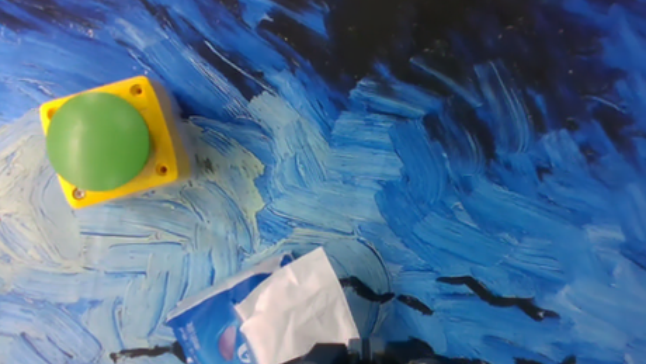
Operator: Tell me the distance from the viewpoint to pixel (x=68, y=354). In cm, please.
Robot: It's roughly 47.5 cm from the lens.
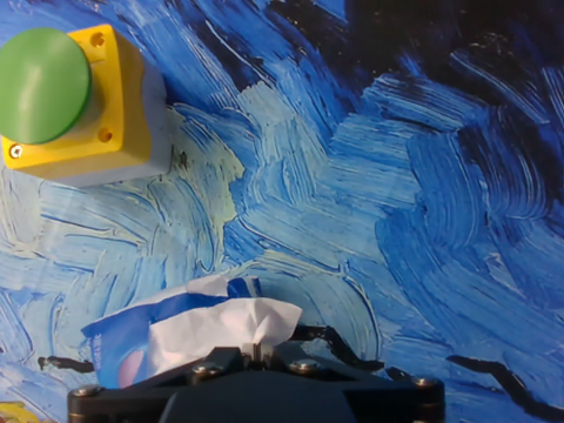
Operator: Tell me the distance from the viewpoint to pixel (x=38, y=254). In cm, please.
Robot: It's roughly 33.8 cm from the lens.
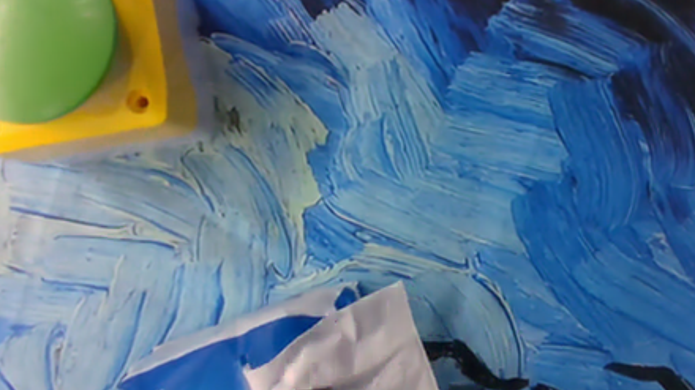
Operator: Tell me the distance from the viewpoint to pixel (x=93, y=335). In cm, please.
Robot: It's roughly 31.2 cm from the lens.
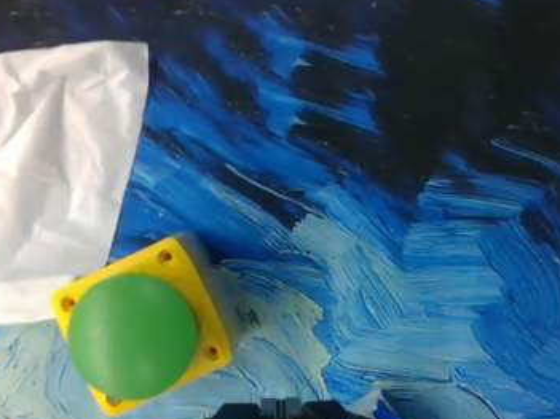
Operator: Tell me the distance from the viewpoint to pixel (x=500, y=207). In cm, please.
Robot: It's roughly 40.5 cm from the lens.
